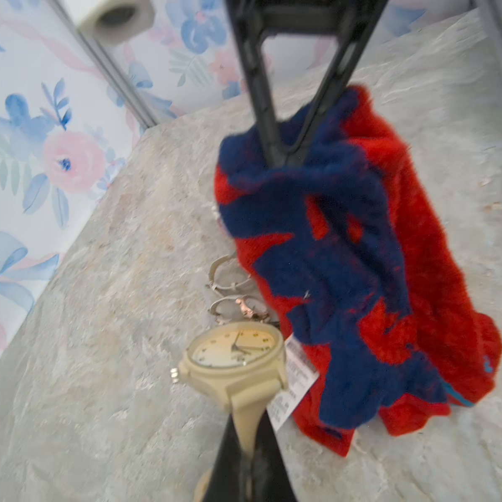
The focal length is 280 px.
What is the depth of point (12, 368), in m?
0.434
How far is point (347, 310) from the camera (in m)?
0.147
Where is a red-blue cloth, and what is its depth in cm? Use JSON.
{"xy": [334, 227], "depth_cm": 14.2}
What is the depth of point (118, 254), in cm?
47.1
